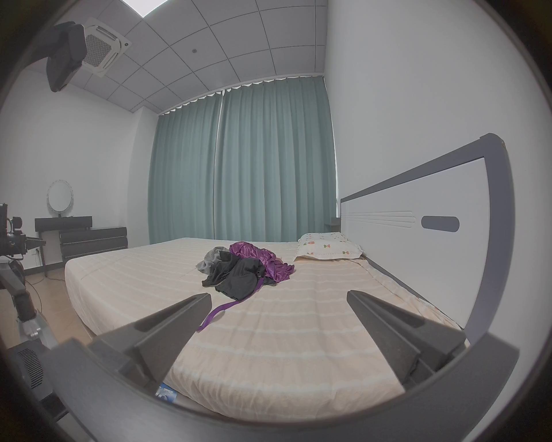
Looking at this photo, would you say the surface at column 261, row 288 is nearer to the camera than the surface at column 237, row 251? Yes.
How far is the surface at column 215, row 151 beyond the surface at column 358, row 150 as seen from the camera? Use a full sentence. The surface at column 215, row 151 is more remote from the camera than the surface at column 358, row 150 by 1.11 meters.
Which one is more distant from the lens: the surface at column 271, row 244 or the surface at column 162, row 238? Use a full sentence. Checking the surface at column 271, row 244 against the surface at column 162, row 238, the farther from the camera turns out to be the surface at column 162, row 238.
